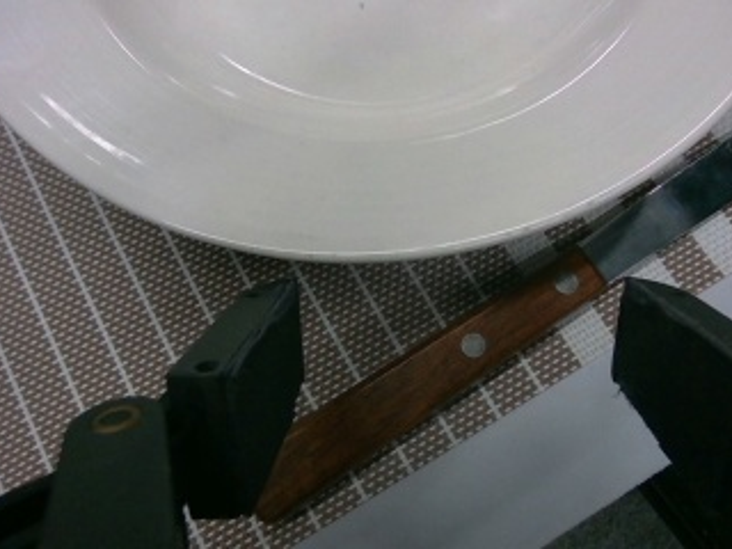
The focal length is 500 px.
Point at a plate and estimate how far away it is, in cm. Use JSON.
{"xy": [335, 131], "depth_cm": 11.2}
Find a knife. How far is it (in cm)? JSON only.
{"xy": [341, 433], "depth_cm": 11.5}
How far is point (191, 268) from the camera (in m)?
0.128
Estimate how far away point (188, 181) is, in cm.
9.8
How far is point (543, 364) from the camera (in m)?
0.123
